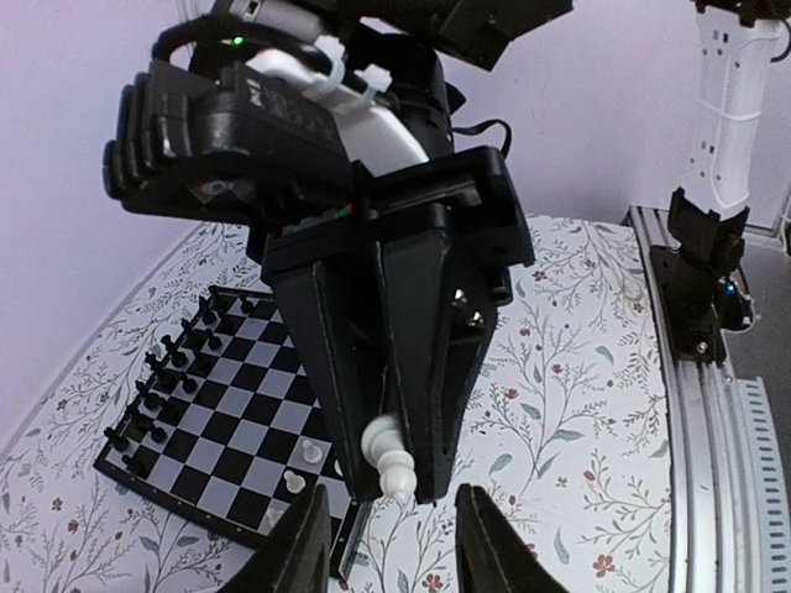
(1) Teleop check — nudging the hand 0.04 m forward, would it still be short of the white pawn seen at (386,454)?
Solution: No
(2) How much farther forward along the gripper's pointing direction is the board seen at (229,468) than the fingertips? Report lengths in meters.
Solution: Around 0.167 m
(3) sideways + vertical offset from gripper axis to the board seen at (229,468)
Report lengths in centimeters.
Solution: 14.4 cm left, 19.5 cm down
